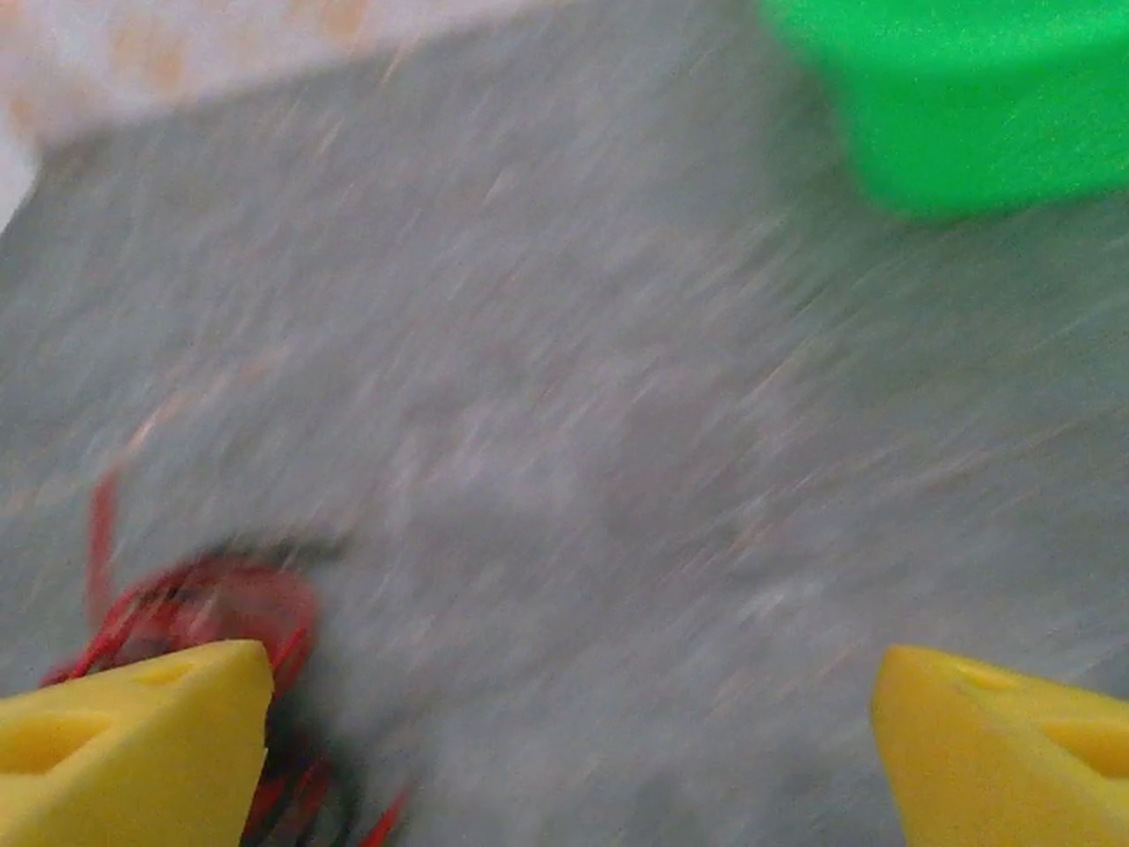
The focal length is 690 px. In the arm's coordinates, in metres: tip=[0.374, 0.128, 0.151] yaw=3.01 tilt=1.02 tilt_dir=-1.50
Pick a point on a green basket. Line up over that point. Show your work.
Green basket: pixel (981, 104)
Where the gripper would land: (714, 756)
Gap right in the image ≈ 0.103 m
Gap up in the image ≈ 0.160 m
Image right, in the arm's axes = (cos(yaw), sin(yaw)) = (cos(3.01), sin(3.01)) = (-0.991, 0.131)
Image up, in the arm's axes = (-sin(yaw), cos(yaw)) = (-0.131, -0.991)
Move = gap right × image right + gap up × image up = 0.103 × (-0.991, 0.131) + 0.160 × (-0.131, -0.991) = (-0.123, -0.145) m
New position = tip + move = (0.374, 0.128) + (-0.123, -0.145) = (0.251, -0.017) m
Distance to move = √((-0.123)² + (-0.145)²) = 0.190 m
Lined up before moving (within 0.02 m)? 0.190 ≥ 0.02, so no
